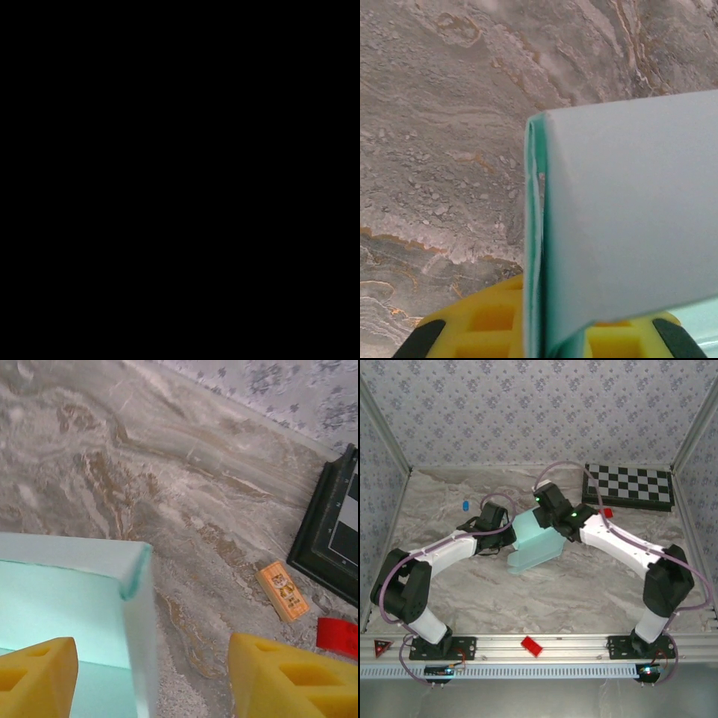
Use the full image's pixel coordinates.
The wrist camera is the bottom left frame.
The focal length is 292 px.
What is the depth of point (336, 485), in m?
0.340
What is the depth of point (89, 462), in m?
0.338
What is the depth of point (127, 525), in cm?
31.8
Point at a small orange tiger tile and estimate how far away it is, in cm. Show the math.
Pixel: (280, 591)
Opposite edges: (267, 566), (298, 618)
Size in pixels = sqrt((298 - 267)^2 + (618 - 566)^2) = 61 px
True size ≈ 6.0 cm
Distance = focal length * true size / size in pixels = 292 * 6.0 / 61 = 28.7 cm
